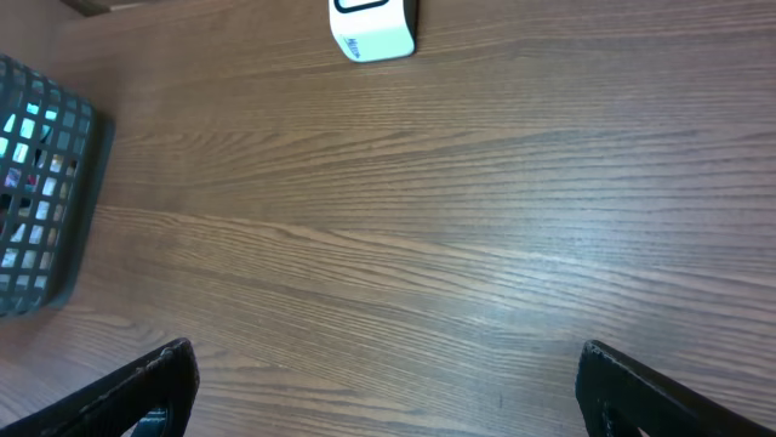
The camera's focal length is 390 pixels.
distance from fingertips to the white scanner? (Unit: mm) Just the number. 406
